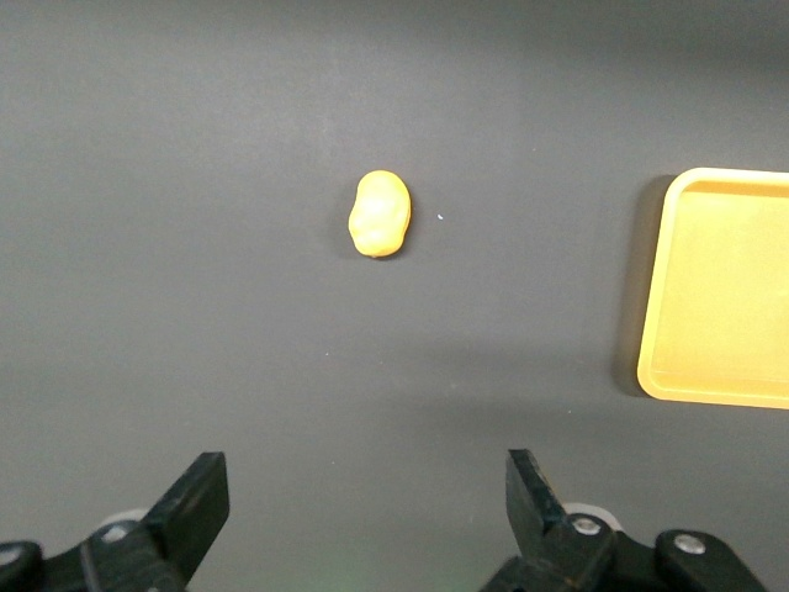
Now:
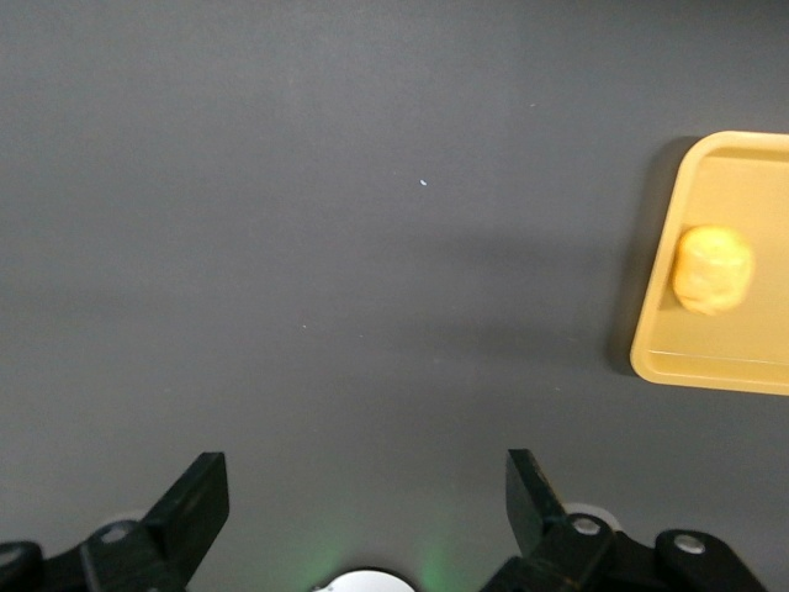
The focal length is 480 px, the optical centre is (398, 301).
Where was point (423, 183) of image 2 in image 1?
[440, 217]
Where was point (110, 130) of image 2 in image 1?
[158, 172]
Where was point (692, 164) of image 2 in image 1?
[673, 199]
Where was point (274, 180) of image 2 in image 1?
[305, 216]
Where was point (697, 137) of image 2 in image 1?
[675, 175]
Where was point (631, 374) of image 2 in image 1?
[638, 393]
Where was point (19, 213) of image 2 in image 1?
[63, 248]
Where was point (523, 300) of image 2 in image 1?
[533, 324]
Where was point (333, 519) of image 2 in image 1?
[347, 561]
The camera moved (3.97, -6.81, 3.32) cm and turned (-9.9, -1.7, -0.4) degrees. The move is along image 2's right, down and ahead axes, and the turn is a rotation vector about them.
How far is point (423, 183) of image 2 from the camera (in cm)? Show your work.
In image 1: (440, 217)
Lens distortion: small
Without the rotation = (440, 217) rotated by (9.9, 1.7, 0.4) degrees = (458, 128)
Disparity in y = 128 - 183 = -55 px
Pixels from centre = 128 - 301 = -173 px
Depth = (focal length * move down - pixels from centre * move ahead) / disparity = (480 * (-6.81) - (-173) * 3.32) / (-55) = (-3268.8 - (-574.36)) / (-55) = -2694.44 / (-55) = 49.0 cm
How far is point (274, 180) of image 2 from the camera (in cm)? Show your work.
In image 1: (305, 216)
Lens distortion: small
Without the rotation = (305, 216) rotated by (9.9, 1.7, 0.4) degrees = (317, 127)
Disparity in y = 127 - 180 = -53 px
Pixels from centre = 127 - 301 = -174 px
Depth = (focal length * move down - pixels from centre * move ahead) / disparity = (480 * (-6.81) - (-174) * 3.32) / (-53) = (-3268.8 - (-577.68)) / (-53) = -2691.12 / (-53) = 50.8 cm
